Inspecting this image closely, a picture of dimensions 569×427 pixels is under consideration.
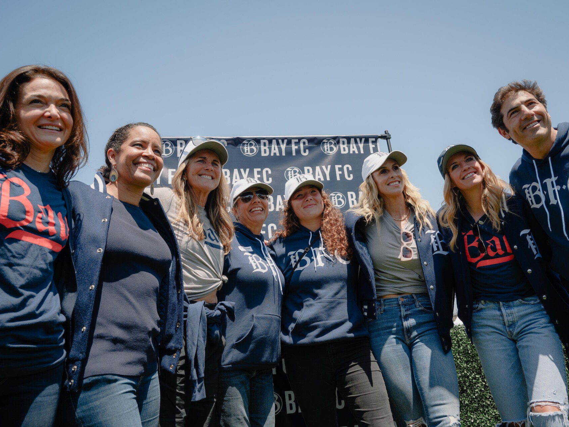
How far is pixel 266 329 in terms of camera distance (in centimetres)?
296

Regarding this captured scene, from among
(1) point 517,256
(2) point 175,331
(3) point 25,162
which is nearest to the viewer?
(3) point 25,162

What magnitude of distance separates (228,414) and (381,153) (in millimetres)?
2503

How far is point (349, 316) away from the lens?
3.15 metres

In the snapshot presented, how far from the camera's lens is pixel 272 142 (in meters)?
4.91

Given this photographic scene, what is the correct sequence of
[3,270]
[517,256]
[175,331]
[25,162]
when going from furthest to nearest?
[517,256] > [175,331] > [25,162] > [3,270]

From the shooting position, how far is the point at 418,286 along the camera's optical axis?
3235 mm

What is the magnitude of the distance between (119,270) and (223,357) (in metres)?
1.04

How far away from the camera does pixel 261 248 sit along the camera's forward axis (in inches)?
136

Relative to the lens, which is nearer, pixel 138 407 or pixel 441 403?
pixel 138 407

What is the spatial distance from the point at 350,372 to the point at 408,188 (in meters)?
1.70

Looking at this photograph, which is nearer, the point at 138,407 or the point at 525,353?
the point at 138,407

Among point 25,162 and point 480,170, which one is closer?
point 25,162

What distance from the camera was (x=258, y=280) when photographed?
307 centimetres

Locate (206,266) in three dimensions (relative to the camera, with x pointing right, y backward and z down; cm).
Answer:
(-55, -293, 38)

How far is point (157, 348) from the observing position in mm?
2388

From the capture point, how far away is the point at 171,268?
2.55 meters

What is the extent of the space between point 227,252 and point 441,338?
176cm

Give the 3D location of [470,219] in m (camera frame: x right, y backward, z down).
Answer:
(1.52, -3.29, 0.05)

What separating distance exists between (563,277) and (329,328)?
176 cm

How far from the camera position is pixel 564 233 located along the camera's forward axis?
286 centimetres

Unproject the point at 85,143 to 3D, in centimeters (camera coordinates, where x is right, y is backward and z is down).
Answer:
(-113, -234, -40)

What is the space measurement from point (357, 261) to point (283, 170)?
70.6 inches
